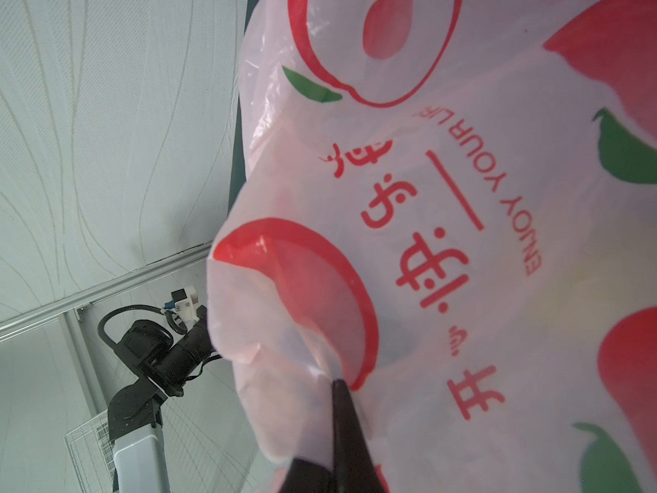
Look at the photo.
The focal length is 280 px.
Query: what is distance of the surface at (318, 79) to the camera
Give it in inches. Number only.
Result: 5.3
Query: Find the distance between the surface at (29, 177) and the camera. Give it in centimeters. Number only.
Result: 38.6
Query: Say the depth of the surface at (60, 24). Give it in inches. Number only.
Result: 11.0
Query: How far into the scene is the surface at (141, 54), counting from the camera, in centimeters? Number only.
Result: 34.6
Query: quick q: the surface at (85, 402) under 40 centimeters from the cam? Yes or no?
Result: No
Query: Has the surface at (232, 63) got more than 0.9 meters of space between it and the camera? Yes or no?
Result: No
